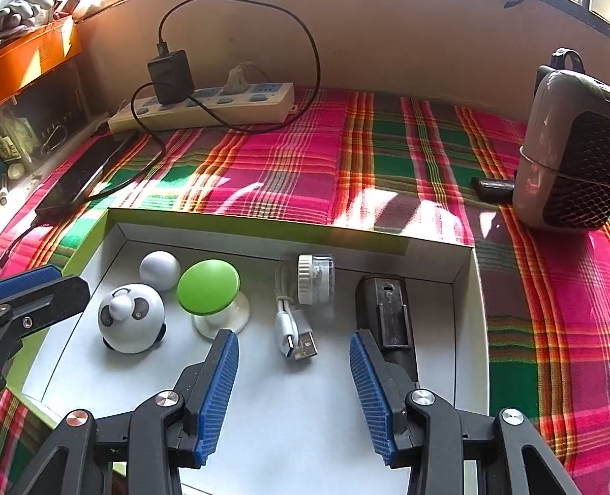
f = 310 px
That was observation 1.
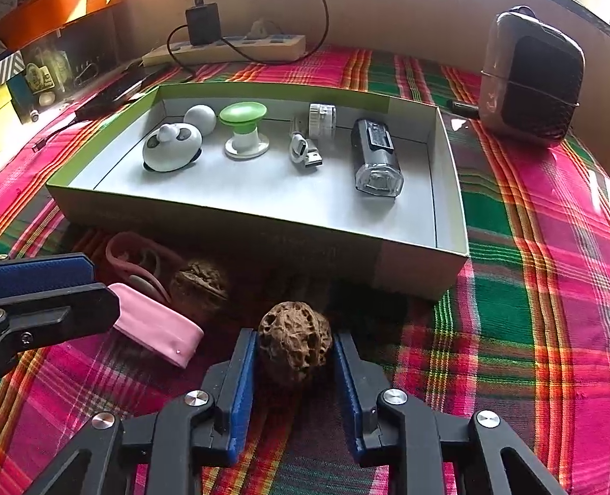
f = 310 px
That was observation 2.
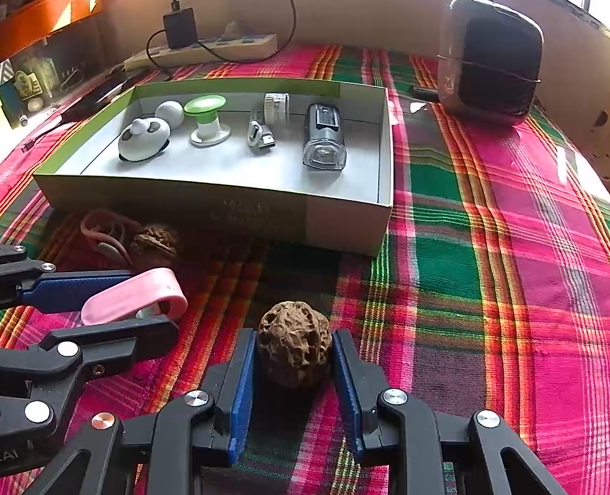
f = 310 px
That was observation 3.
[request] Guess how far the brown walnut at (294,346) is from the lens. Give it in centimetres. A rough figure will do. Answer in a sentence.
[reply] In this image, the depth of the brown walnut at (294,346) is roughly 10 cm.
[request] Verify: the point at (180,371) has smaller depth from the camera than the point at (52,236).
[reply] Yes.
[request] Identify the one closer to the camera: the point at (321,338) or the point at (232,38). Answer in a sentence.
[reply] Between the point at (321,338) and the point at (232,38), the one that comes first in depth is the point at (321,338).
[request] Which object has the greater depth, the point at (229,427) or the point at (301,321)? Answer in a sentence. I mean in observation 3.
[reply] Of the point at (229,427) and the point at (301,321), the camera is farther from the point at (301,321).
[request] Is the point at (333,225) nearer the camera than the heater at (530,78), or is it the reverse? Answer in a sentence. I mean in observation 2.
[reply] Looking at the point at (333,225) and the heater at (530,78), the camera sits closer to the point at (333,225).
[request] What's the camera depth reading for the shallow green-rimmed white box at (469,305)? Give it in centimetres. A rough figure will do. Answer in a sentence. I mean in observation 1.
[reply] The shallow green-rimmed white box at (469,305) sits 15 cm from the camera.
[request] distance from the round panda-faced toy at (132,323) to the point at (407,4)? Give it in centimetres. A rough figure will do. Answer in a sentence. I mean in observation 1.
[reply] The point at (407,4) lies at a distance from the round panda-faced toy at (132,323) of about 44 cm.
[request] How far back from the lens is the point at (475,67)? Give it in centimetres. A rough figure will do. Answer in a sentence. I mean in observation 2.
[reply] The estimated depth of the point at (475,67) from the camera is 40 cm.
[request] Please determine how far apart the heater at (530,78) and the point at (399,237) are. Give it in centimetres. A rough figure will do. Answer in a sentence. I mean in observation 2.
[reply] The straight-line distance between the heater at (530,78) and the point at (399,237) is 22 cm.
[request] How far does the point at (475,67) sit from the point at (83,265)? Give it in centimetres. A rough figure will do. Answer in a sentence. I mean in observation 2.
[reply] distance from the point at (83,265) to the point at (475,67) is roughly 57 cm
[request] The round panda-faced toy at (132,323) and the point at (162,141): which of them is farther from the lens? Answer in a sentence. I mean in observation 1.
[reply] Between the round panda-faced toy at (132,323) and the point at (162,141), the more distant from the lens is the point at (162,141).
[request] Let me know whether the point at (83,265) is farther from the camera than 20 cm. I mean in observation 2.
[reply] No.
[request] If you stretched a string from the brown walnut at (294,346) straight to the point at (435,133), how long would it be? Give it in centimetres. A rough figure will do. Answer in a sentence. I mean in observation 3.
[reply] The Euclidean distance from the brown walnut at (294,346) to the point at (435,133) measures 23 cm.
